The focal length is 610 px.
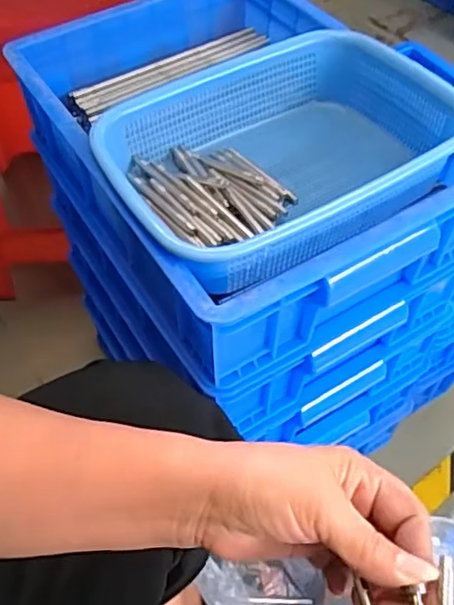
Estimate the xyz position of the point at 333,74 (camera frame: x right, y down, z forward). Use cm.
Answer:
(10.2, -21.9, 58.5)

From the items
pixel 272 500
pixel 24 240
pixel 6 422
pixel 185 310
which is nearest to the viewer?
pixel 272 500

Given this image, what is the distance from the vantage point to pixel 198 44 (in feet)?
2.261

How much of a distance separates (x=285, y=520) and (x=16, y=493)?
143 millimetres

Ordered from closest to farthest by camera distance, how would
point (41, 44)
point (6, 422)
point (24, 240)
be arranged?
point (6, 422) < point (41, 44) < point (24, 240)

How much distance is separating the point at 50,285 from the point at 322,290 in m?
0.674

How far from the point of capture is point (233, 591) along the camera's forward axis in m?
0.663

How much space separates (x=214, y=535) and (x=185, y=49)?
54.7 cm

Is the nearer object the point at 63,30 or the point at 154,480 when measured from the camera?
the point at 154,480

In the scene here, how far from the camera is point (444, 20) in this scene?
1543 mm

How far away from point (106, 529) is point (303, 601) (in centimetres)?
46.1

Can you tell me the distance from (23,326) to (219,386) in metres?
0.640

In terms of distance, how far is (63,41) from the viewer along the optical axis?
606mm

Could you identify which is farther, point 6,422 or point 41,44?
point 41,44

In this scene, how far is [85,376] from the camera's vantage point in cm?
43.7

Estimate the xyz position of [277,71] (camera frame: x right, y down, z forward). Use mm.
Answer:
(48, -220, 578)

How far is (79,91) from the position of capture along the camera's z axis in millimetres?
635

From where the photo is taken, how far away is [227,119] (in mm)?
583

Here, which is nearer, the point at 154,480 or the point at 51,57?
the point at 154,480

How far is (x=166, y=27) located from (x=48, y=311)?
0.538 m

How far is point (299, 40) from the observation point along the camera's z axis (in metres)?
0.572

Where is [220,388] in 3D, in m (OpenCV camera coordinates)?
(-0.006, 0.067, 0.484)

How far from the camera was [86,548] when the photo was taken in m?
0.344
